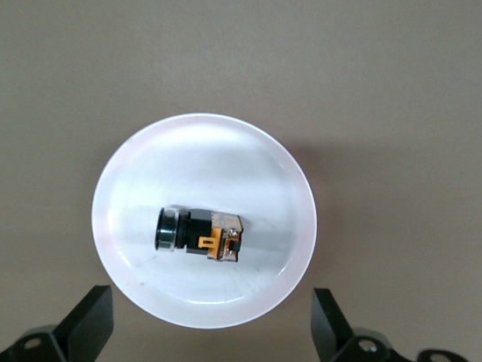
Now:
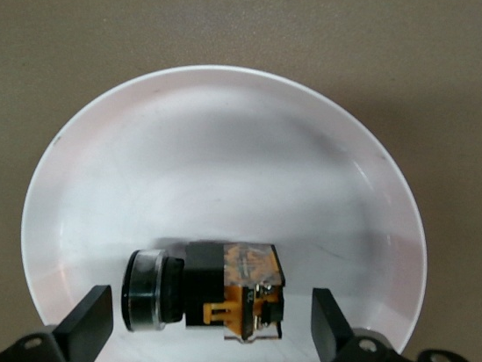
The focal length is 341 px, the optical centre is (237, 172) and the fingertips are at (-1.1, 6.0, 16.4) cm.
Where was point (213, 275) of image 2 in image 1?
[206, 222]
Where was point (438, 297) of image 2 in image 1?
[326, 255]
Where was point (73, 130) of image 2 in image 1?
[138, 137]
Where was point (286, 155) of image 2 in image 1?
[252, 166]
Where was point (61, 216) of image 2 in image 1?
[116, 185]
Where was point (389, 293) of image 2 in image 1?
[298, 248]
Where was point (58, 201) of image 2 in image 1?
[117, 176]
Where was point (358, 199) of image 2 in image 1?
[287, 195]
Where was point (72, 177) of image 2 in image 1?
[128, 163]
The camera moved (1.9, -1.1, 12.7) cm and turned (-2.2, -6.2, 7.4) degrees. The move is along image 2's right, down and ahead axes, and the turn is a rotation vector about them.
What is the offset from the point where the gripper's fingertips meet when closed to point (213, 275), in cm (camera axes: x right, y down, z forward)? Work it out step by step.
Match in image 1: (206, 222)
Lens distortion: small
With the camera's turn undone = (206, 222) rotated by (2.2, 6.2, -7.4) degrees = (249, 210)
Parallax in y = 210 − 275 = -65 px
Pixels from centre = 210 − 172 = 38 px
Depth = (focal length × move down − pixels from centre × move ahead) / parallax = (341 × (-1.1) − 38 × 12.7) / (-65) = (-375.1 − 482.6) / (-65) = -857.7 / (-65) = 13.2 cm
Right of the camera = (x − centre x) × depth / focal length = (213 − 237) × 13.2 / 341 = -0.9 cm
Down from the camera = (y − centre y) × depth / focal length = (275 − 172) × 13.2 / 341 = 4.0 cm
From the fingertips = (right, down, depth) − fingertips = (-0.9, 4.0, 13.2) − (-1.1, 6.0, 16.4) = (0.2, -2.0, -3.2) cm
Between the fingers? no
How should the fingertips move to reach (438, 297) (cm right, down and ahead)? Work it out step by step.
Match in image 1: (326, 255)
Lens distortion: small
With the camera's turn undone = (326, 255) rotated by (2.2, 6.2, -7.4) degrees = (375, 229)
Parallax in y = 229 − 297 = -68 px
Pixels from centre = 229 − 172 = 57 px
Depth = (focal length × move down − pixels from centre × move ahead) / parallax = (341 × (-1.1) − 57 × 12.7) / (-68) = (-375.1 − 723.9) / (-68) = -1099 / (-68) = 16.2 cm
Right of the camera ≈ 9.7 cm
Down from the camera ≈ 6.0 cm
From the fingertips = (right, down, depth) − fingertips = (9.7, 6.0, 16.2) − (-1.1, 6.0, 16.4) = (10.8, 0.0, -0.2) cm
Between the fingers? no
